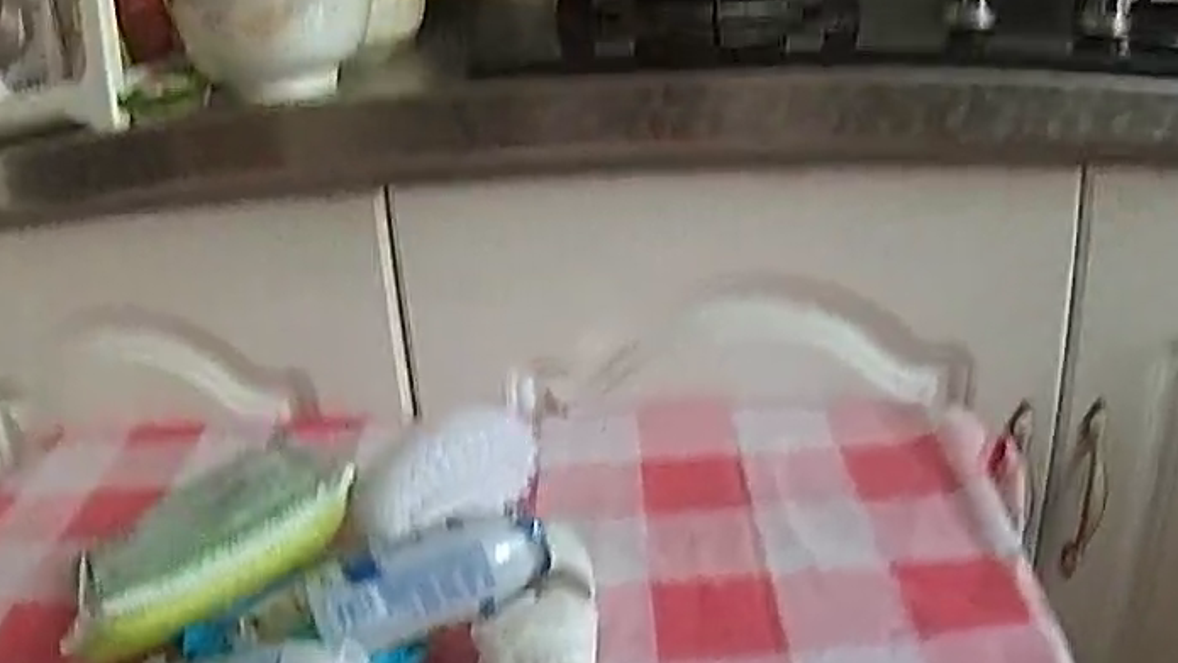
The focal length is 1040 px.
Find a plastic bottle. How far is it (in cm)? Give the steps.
Position in the image: (421, 585)
Endpoints: (313, 619), (548, 548)
Size in the image = √((548 − 313)² + (619 − 548)²) = 245 px
Real size ≈ 9.7 cm
Depth = focal length × real size ÷ size in the image = 1040 × 9.7 ÷ 245 = 41.2 cm
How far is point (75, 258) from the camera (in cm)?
60.3
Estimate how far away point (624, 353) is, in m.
0.62
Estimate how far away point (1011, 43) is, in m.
0.60
